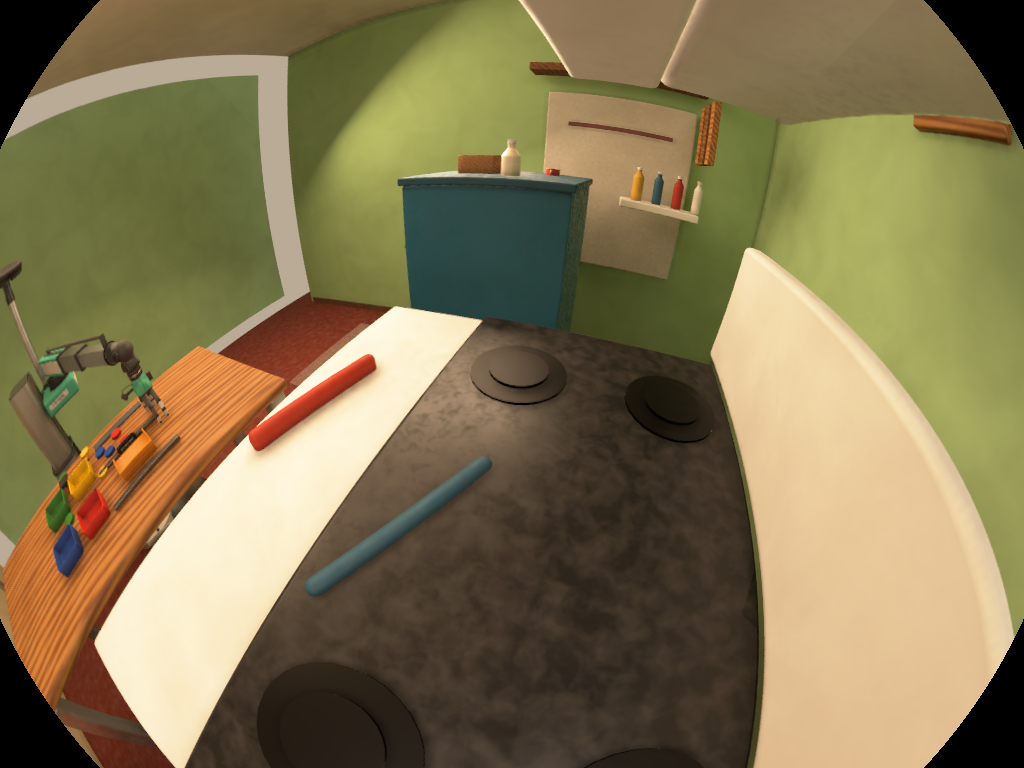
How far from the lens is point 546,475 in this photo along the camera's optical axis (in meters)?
0.652

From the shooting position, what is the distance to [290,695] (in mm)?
263

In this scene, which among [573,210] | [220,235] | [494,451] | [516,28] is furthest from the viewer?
[220,235]

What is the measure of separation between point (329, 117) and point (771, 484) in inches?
147.83

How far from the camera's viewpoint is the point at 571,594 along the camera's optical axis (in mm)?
460

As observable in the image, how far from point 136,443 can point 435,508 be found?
1028mm

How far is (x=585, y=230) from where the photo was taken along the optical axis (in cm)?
221.2

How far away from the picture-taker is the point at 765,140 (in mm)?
1407

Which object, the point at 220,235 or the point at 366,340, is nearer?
the point at 366,340

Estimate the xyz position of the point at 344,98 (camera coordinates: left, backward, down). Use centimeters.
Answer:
(146.8, -196.9, -250.3)

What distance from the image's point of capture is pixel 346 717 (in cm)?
25.6

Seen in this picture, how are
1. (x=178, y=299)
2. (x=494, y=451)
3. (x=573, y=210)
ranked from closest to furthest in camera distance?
1. (x=494, y=451)
2. (x=573, y=210)
3. (x=178, y=299)

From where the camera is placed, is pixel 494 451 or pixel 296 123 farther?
pixel 296 123

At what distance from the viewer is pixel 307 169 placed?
246.7 cm

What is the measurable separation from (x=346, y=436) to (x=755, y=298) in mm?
1091

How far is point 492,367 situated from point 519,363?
0.076m

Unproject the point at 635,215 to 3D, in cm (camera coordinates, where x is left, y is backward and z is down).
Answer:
(-85.0, -203.6, -116.0)

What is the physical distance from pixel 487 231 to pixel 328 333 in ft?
7.246

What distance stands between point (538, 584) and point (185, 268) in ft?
13.080

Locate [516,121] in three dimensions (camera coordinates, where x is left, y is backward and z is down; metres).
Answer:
(-0.032, -1.893, -1.847)

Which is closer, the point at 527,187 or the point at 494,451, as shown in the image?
the point at 494,451

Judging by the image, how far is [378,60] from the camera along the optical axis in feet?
5.631

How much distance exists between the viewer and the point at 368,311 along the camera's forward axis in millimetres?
3237
